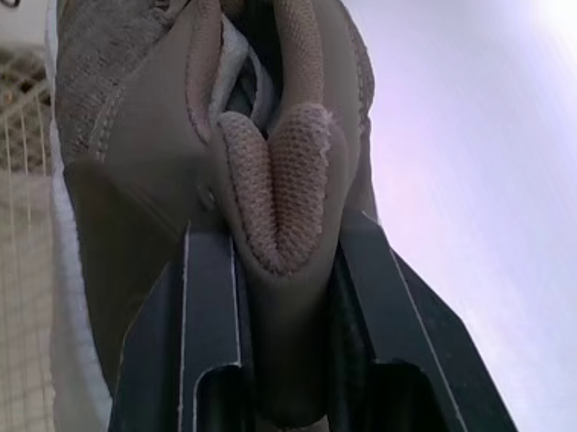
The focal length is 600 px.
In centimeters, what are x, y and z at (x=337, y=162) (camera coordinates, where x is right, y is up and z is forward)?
(0.6, 0.7, 7.8)

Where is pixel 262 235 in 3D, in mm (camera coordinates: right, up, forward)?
(-3, -2, 72)

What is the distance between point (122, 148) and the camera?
0.101 metres

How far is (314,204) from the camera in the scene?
0.242 feet

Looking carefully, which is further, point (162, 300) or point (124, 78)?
point (124, 78)

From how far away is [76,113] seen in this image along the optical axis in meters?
0.117

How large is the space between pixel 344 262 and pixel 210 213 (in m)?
0.019

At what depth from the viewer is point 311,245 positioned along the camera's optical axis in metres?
0.072

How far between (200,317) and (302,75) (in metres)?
0.045

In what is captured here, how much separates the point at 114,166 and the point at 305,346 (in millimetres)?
48

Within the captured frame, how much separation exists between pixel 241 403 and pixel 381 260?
2.5 cm

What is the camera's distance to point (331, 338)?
0.074 m

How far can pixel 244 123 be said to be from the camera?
8.5 cm

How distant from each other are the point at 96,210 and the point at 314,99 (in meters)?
0.044

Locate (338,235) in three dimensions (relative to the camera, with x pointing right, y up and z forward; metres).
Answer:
(0.006, -0.002, 0.078)

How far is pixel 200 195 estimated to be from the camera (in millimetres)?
84

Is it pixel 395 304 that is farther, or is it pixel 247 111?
pixel 247 111

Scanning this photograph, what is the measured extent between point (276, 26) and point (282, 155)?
3.5cm

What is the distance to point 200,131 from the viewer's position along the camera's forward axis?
0.305ft

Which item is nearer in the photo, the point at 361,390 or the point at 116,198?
the point at 361,390

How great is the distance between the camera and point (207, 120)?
96mm
